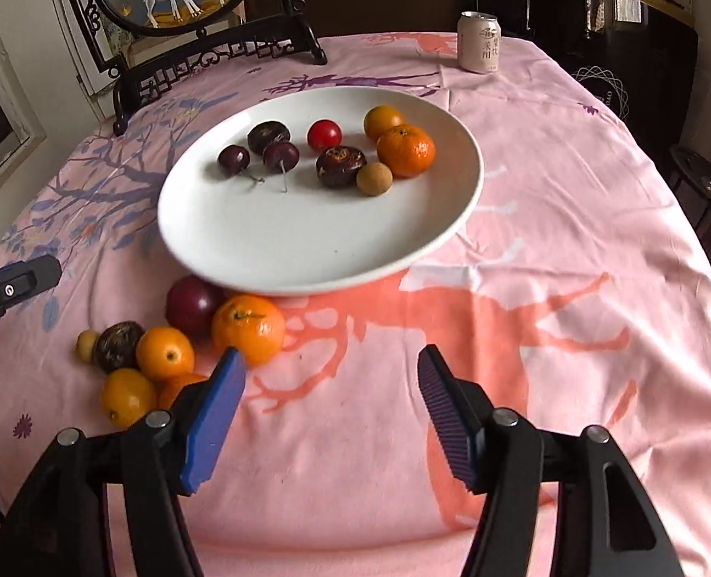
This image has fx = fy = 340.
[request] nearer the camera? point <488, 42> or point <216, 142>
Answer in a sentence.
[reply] The closer one is point <216, 142>.
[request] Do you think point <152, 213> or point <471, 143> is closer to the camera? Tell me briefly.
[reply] Closer: point <471, 143>
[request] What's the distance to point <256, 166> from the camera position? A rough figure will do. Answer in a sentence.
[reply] That's 28cm.
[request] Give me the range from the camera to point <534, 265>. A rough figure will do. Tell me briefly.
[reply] Looks like 20cm.
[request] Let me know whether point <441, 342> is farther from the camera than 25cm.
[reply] No
